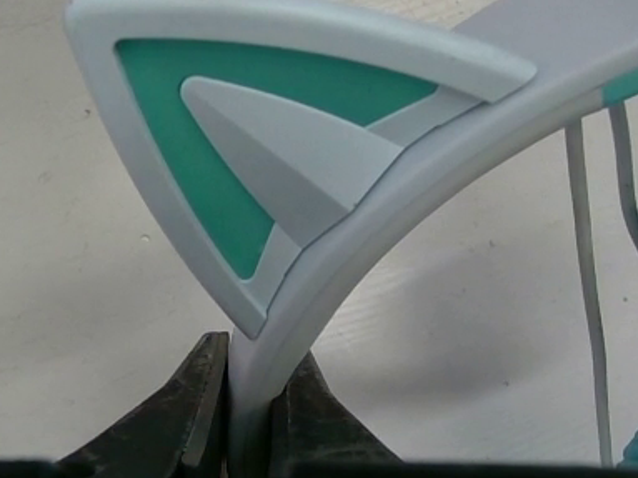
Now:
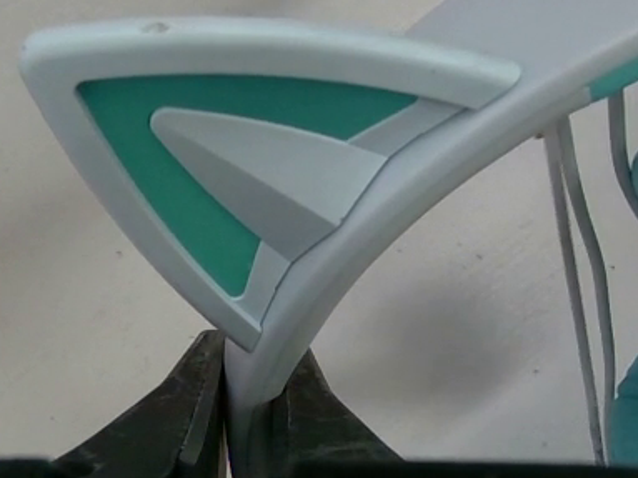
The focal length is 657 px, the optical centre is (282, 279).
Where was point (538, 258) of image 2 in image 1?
[552, 266]
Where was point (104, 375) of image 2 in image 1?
[31, 249]
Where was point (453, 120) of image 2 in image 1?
moved
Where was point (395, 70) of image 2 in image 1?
moved
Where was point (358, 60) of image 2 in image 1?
moved
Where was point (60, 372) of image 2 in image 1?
out of view
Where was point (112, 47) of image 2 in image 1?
moved
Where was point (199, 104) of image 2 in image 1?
moved
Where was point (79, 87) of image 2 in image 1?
moved
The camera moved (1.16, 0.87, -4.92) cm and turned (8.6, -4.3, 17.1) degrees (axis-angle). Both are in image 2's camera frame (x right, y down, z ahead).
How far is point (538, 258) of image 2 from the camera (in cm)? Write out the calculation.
Match in image 1: (552, 266)
Lens distortion: small
With the camera's turn undone = (552, 266) rotated by (-8.6, 4.3, -17.1) degrees = (609, 275)
Parallax in x = 609 - 538 = 71 px
Pixels from centre = 609 - 282 = 327 px
Depth = (focal length · move right - pixels from centre · move ahead) / parallax = (657 · 1.16 - 327 · (-4.92)) / 71 = (762.12 - (-1608.84)) / 71 = 2370.96 / 71 = 33.4 cm
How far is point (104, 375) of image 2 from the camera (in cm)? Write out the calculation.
Match in image 1: (31, 249)
Lens distortion: small
With the camera's turn undone = (31, 249) rotated by (-8.6, 4.3, -17.1) degrees = (99, 413)
Parallax in y = 413 - 375 = 38 px
Pixels from centre = 413 - 279 = 134 px
Depth = (focal length · move down - pixels from centre · move ahead) / parallax = (657 · 0.87 - 134 · (-4.92)) / 38 = (571.59 - (-659.28)) / 38 = 1230.87 / 38 = 32.4 cm
